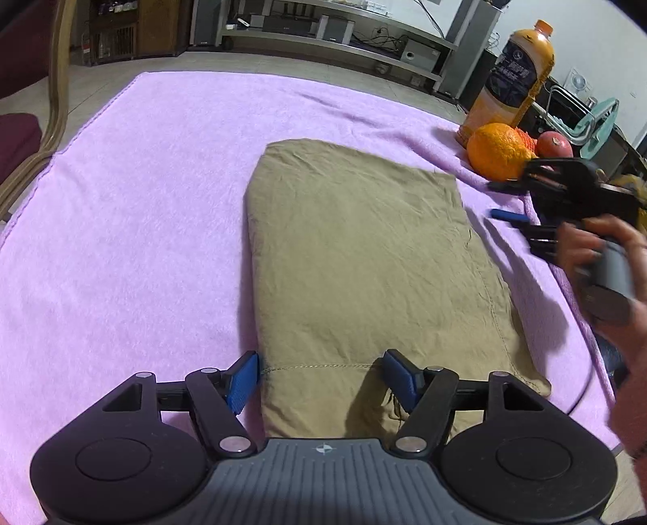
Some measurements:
Operator: The solid lilac fleecy blanket @ (134, 210) to the plain khaki folded cotton garment @ (364, 259), how far? In centimeters, please. A rough figure will do.
Robot: 18
Operator: The red apple @ (555, 144) to the round bright-orange fruit @ (500, 150), how far? In centimeters, please. A rough figure will do.
Robot: 19
Operator: The surface at (569, 328) to the surface at (286, 32), how far? In centimeters, please. A rough figure will do.
Robot: 220
Operator: The surface at (426, 402) to the surface at (492, 500), how far? In centimeters, please. A rough figure will do.
Robot: 4
